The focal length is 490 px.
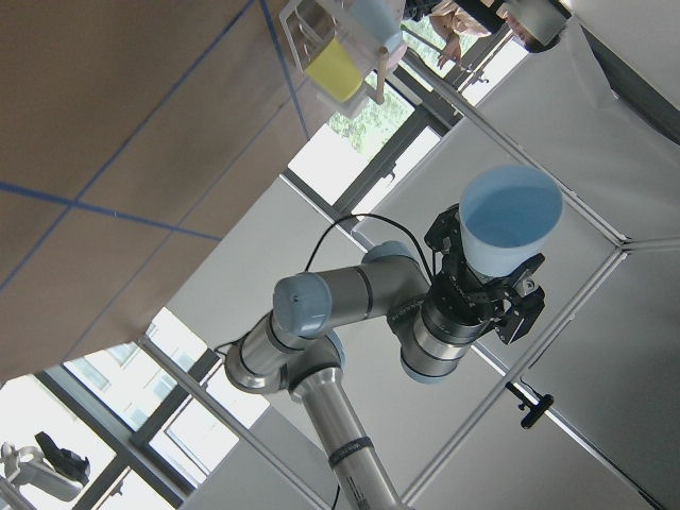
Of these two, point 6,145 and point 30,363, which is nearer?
point 6,145

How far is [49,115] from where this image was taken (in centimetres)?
53.5

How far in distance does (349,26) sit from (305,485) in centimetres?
122.4

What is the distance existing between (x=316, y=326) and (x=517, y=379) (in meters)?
0.96

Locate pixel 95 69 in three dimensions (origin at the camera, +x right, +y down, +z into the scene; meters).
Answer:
(-0.271, -0.208, 0.543)

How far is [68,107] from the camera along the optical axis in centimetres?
55.2

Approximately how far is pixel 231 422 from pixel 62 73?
112.7 cm

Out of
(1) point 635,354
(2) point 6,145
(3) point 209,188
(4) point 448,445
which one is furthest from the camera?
(1) point 635,354

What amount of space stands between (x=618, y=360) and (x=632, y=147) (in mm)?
1240

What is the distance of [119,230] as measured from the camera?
0.88 m

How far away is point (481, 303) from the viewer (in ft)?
1.92

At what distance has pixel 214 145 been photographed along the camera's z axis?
948 millimetres

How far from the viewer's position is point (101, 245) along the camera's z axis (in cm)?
86.3

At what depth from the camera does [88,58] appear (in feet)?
1.72

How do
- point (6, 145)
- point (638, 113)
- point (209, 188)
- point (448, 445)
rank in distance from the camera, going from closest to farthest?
point (6, 145) → point (209, 188) → point (448, 445) → point (638, 113)

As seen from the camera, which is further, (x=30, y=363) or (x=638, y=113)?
(x=638, y=113)

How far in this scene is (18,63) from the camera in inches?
17.90

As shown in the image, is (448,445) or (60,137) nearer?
(60,137)

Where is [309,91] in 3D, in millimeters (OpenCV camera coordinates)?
(-73, -393, 1169)

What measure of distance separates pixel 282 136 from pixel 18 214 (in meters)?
0.72

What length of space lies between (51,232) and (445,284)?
0.55 meters

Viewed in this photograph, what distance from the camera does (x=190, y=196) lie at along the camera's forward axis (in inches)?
40.89

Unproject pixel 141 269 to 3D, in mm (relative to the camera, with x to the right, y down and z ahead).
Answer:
(-446, 26, 1109)
